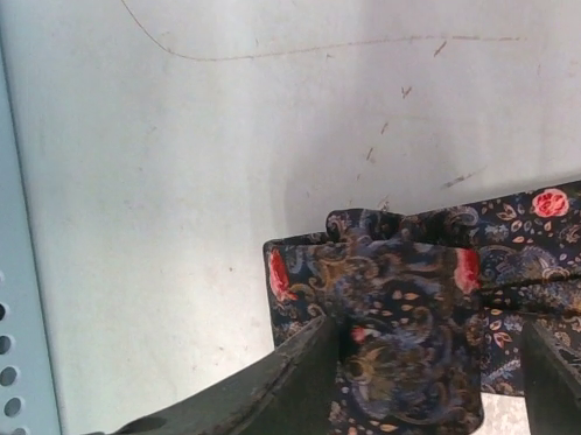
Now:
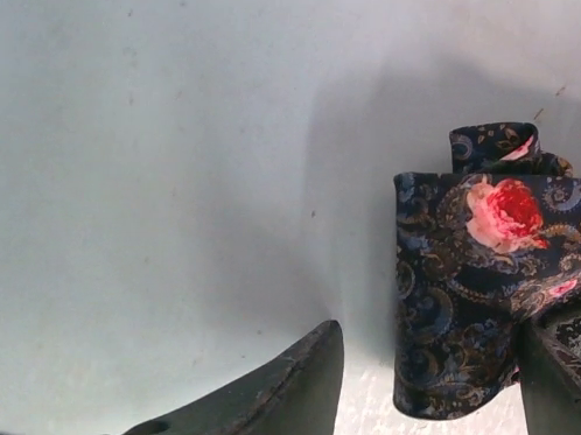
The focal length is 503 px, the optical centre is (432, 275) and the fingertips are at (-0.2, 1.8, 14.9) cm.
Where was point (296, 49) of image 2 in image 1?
[197, 172]
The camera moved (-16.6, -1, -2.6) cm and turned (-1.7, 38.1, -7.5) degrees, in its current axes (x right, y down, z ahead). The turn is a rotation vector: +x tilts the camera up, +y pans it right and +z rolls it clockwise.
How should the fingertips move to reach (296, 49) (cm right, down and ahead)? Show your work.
In image 1: (197, 172)
Lens distortion: small
Without the rotation = (197, 172) rotated by (1.7, -38.1, 7.5) degrees = (-521, -50)
Parallax in x = -521 - 296 = -817 px
Pixels from centre = -521 - 432 = -953 px
Depth = (focal length * move right - pixels from centre * move ahead) / parallax = (503 * (-16.6) - (-953) * (-2.6)) / (-817) = (-8349.8 - 2477.8) / (-817) = -10827.6 / (-817) = 13.3 cm
Right of the camera = (x - centre x) * depth / focal length = (296 - 432) * 13.3 / 503 = -3.6 cm
Down from the camera = (y - centre y) * depth / focal length = (49 - 275) * 13.3 / 503 = -6.0 cm
Offset = (right, down, depth) - fingertips = (-3.6, -6.0, 13.3) - (-0.2, 1.8, 14.9) = (-3.4, -7.8, -1.6) cm
Between the fingers? no
